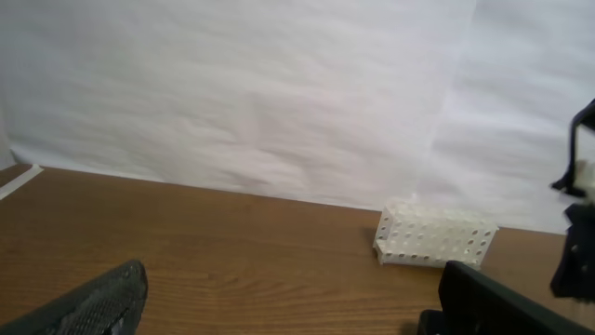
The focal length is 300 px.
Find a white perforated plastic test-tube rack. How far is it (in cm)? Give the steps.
Location: (429, 236)
Edges: (378, 229), (487, 247)
Apparent span = sqrt((487 - 378)^2 + (247 - 229)^2) = 110 px
True span: about 18.5 cm
Depth = focal length * true span / apparent span = 300 * 18.5 / 110 = 50.5 cm
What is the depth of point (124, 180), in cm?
64.9
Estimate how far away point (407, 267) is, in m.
0.507
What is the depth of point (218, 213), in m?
0.580
